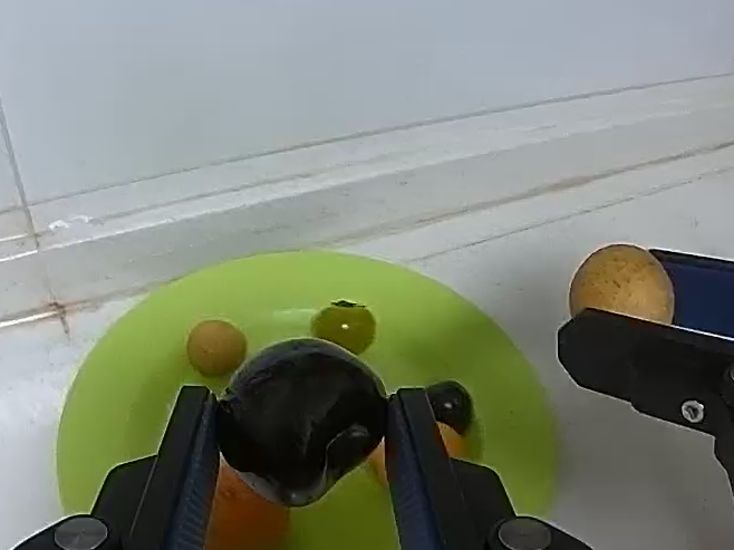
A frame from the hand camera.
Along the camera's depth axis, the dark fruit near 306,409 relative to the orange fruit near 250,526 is closer.
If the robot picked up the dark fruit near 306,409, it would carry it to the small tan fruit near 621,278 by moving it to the right in the frame.
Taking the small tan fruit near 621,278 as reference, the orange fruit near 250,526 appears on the left side in the photo.
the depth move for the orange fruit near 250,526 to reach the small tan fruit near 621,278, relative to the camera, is closer
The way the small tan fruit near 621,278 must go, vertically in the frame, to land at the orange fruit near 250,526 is down.
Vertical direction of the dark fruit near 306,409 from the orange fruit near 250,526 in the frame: up
